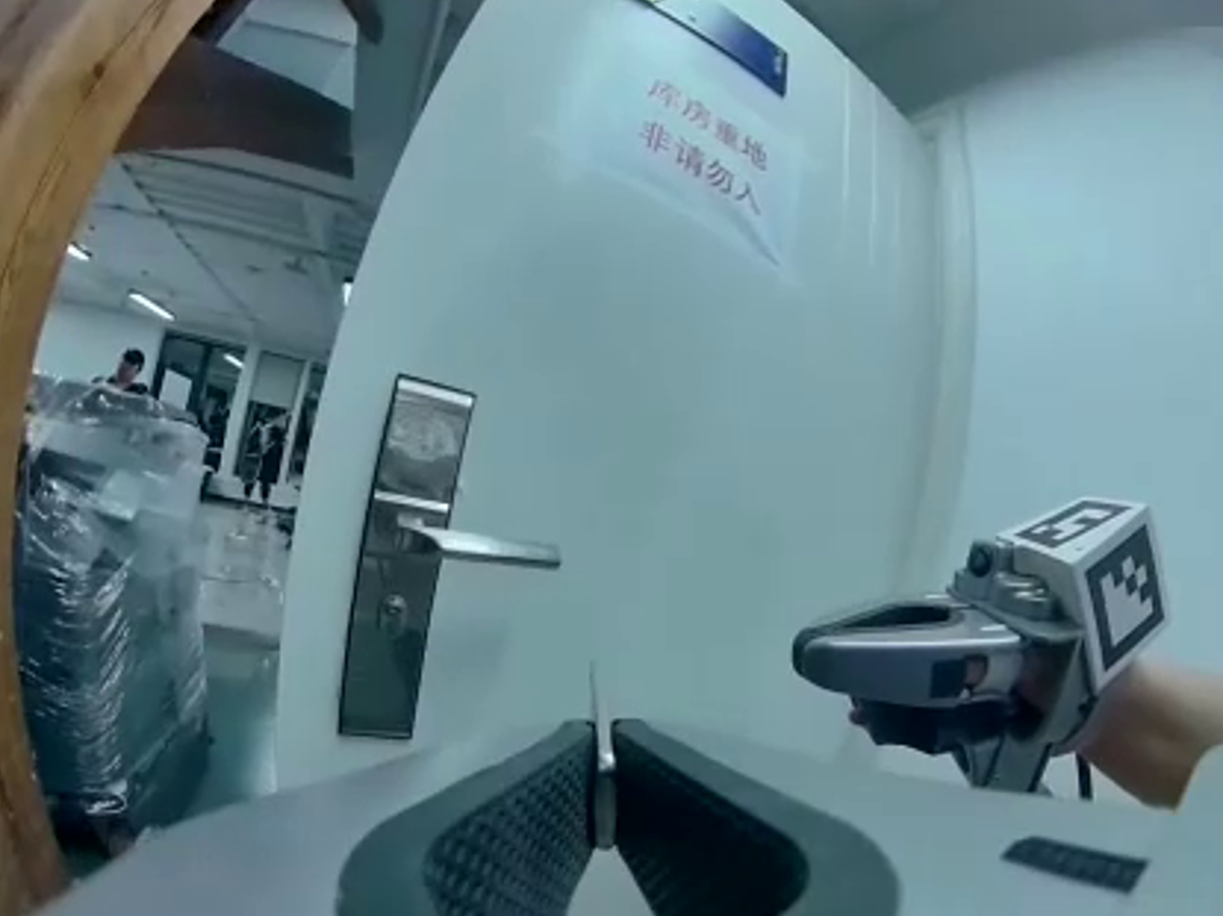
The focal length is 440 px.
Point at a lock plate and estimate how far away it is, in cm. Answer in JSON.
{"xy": [387, 611], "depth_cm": 37.4}
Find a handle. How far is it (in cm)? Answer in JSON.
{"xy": [481, 543], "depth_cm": 34.4}
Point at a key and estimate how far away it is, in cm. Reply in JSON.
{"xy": [602, 773], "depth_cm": 9.6}
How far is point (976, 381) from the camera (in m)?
0.649
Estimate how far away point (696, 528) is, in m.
0.513
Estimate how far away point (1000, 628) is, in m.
0.175
